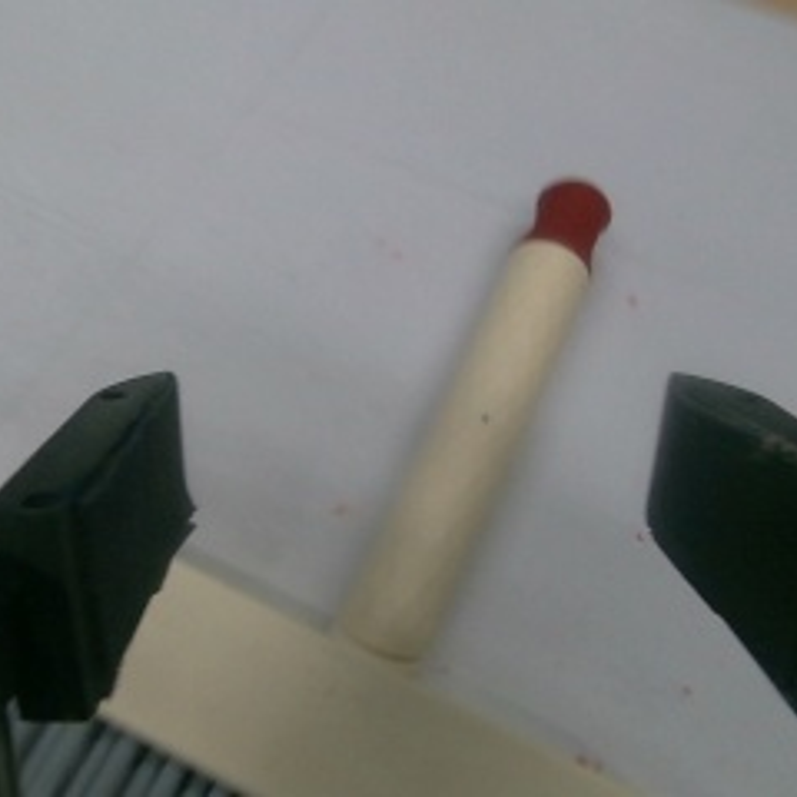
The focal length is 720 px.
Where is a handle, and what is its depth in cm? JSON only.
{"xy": [403, 589], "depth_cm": 16.3}
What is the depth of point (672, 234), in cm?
22.5
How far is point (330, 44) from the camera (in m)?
0.25
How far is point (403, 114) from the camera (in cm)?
23.8
